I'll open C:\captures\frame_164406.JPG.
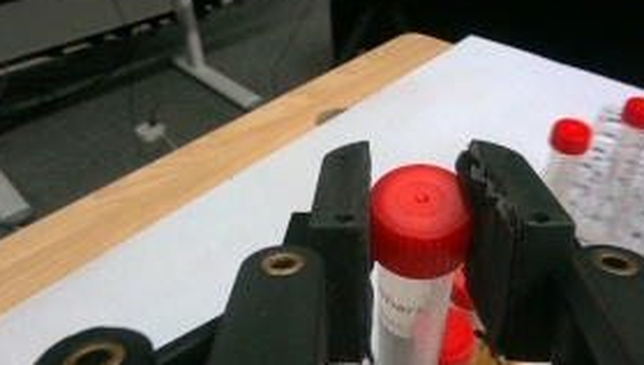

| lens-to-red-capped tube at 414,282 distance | 0.086 m |
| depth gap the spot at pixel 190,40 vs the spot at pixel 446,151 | 1.355 m |
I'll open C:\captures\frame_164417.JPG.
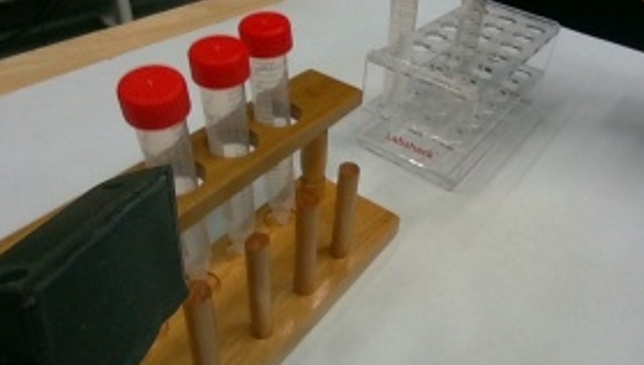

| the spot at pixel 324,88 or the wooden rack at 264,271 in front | the wooden rack at 264,271 |
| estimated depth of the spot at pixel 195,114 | 0.387 m |
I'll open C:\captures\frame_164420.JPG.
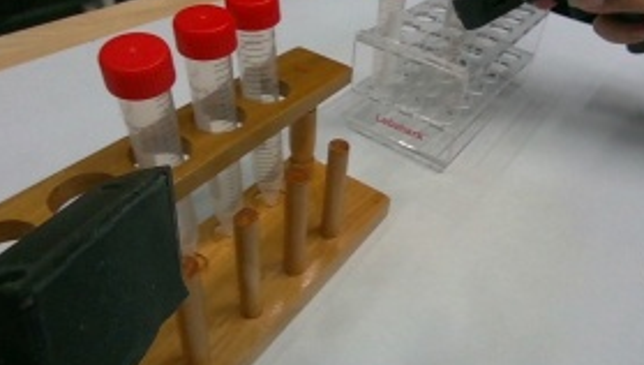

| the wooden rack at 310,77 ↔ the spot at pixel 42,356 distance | 0.197 m |
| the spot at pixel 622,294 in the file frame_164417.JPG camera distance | 0.264 m |
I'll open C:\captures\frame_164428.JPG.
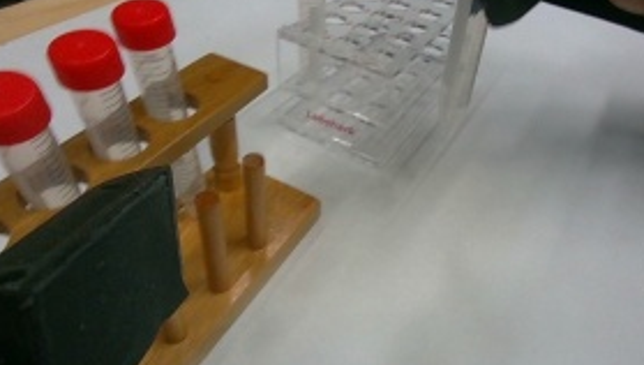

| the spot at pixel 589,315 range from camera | 0.248 m |
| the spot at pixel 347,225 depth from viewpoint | 0.292 m |
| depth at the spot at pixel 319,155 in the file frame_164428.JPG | 0.336 m |
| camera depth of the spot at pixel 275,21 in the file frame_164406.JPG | 2.321 m |
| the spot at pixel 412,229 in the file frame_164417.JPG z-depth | 0.301 m |
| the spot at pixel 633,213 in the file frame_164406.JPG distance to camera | 0.287 m |
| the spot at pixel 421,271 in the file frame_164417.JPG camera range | 0.277 m |
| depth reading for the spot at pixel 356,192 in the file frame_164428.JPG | 0.311 m |
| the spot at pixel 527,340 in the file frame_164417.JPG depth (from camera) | 0.242 m |
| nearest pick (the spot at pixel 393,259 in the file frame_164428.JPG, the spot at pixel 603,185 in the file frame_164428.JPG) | the spot at pixel 393,259 in the file frame_164428.JPG |
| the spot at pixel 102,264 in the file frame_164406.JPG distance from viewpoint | 0.372 m |
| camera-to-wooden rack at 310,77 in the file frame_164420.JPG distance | 0.242 m |
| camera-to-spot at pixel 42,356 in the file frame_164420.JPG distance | 0.060 m |
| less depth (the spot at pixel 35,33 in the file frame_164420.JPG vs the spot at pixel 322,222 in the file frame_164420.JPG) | the spot at pixel 322,222 in the file frame_164420.JPG |
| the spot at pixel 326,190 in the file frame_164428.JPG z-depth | 0.313 m |
